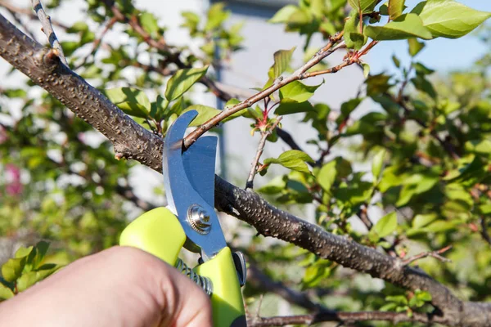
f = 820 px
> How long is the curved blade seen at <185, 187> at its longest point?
Roughly 0.082 metres.
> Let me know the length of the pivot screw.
Roughly 0.019 metres.
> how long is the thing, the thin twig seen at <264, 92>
Roughly 0.110 metres.
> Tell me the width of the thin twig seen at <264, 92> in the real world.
Roughly 0.004 metres.
